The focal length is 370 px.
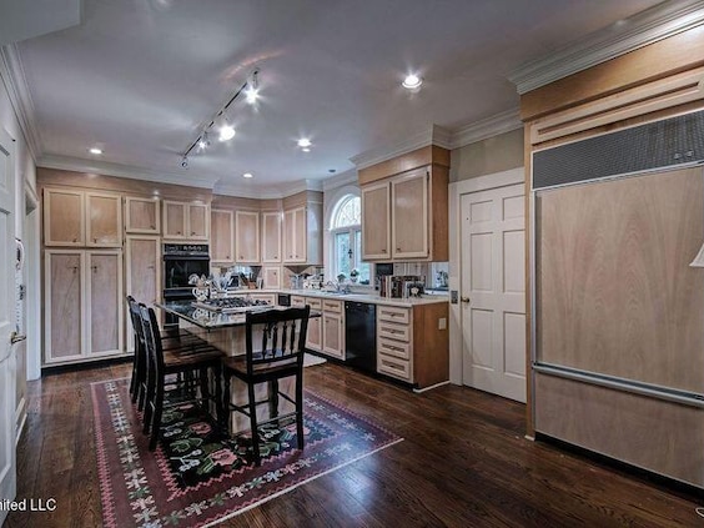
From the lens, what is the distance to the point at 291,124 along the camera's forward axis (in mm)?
3703

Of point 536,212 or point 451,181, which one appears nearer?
point 536,212

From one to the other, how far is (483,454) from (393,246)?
2.44m

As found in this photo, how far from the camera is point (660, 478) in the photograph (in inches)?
85.9

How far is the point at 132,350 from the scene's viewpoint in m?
5.11

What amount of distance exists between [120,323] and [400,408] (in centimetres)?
396

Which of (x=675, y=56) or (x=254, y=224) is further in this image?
(x=254, y=224)

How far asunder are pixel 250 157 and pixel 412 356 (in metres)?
3.21

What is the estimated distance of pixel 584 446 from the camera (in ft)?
8.15

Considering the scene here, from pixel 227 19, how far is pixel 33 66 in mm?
1607

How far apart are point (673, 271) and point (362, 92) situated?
8.01 feet

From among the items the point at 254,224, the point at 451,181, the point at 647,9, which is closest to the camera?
the point at 647,9

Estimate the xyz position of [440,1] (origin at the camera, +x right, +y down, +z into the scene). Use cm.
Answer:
(47, -140, 199)

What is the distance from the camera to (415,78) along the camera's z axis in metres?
2.80

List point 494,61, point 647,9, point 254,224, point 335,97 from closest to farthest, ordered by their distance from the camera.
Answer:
point 647,9 < point 494,61 < point 335,97 < point 254,224

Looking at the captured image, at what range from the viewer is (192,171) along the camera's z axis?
5456mm

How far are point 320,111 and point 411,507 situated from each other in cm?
313

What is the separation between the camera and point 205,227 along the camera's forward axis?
576cm

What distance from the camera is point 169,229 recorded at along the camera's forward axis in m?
5.43

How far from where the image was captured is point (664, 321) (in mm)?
2159

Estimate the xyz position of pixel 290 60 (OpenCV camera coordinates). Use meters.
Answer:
(-0.43, -1.39, 2.53)

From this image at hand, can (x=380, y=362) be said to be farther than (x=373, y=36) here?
Yes

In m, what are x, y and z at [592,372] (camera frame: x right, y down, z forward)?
(1.56, 0.71, 2.44)
